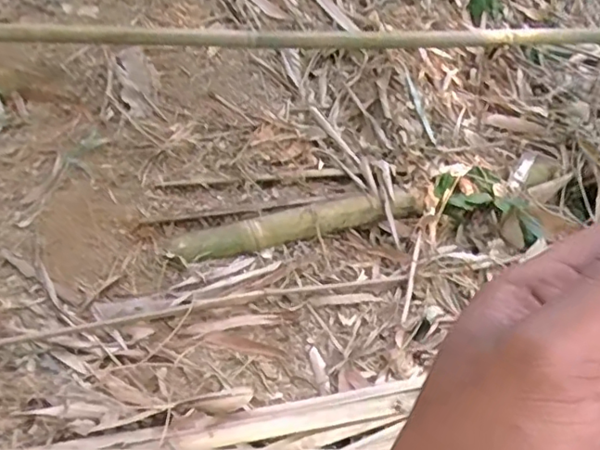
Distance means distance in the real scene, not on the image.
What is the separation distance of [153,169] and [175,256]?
0.20 metres

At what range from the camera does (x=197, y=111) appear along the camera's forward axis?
47.31 inches

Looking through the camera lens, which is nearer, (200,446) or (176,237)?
(200,446)

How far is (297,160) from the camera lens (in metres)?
1.19

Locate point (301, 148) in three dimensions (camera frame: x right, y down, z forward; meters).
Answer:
(0.004, -0.163, 1.213)

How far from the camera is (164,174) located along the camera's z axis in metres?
1.12

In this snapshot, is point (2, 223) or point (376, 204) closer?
point (2, 223)

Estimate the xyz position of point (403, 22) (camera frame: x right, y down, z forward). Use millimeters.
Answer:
(260, -506, 1415)

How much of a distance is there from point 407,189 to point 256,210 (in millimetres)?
328

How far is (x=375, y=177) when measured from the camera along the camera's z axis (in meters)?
1.18

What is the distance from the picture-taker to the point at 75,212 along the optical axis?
104.1 cm

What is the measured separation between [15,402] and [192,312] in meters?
0.29

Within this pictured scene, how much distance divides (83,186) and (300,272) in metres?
0.45

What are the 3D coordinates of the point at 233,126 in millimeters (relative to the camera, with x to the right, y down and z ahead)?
(-142, -209, 1206)

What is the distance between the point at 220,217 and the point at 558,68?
99.8cm

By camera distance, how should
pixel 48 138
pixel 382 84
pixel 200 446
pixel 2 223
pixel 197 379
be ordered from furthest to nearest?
pixel 382 84, pixel 48 138, pixel 2 223, pixel 197 379, pixel 200 446

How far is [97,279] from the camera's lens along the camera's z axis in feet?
3.34

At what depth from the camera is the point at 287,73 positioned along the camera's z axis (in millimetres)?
1308

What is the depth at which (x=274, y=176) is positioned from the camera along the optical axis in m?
1.17

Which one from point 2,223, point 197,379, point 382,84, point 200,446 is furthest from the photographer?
point 382,84

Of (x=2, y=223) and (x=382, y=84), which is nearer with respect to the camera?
(x=2, y=223)

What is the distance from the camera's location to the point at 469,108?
1.37 m

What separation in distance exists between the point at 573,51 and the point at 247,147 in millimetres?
1001
